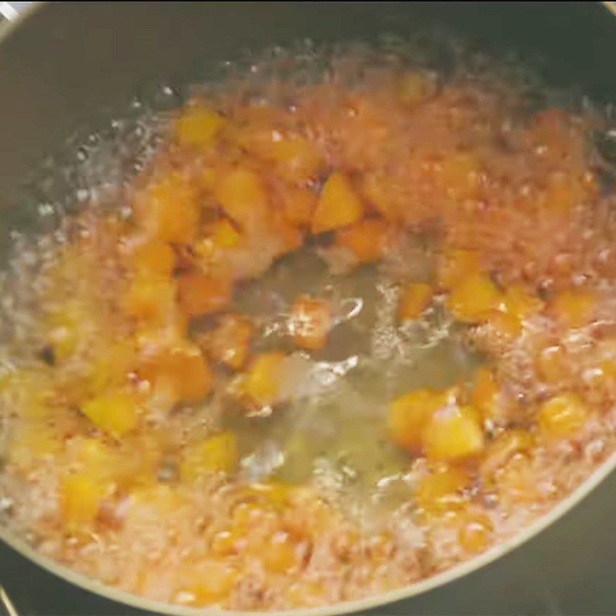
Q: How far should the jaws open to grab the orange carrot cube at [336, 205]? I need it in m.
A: 0.014 m
